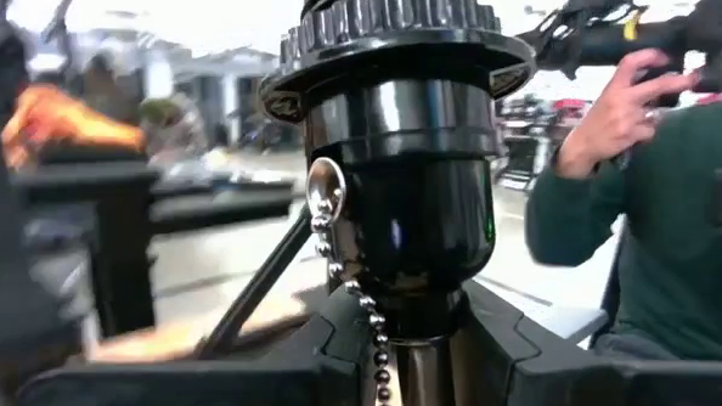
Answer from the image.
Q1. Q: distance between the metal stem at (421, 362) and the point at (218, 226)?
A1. 77.6 cm.

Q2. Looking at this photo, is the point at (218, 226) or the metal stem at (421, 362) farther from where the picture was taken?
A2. The point at (218, 226).

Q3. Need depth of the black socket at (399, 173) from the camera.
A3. 7.5 cm.

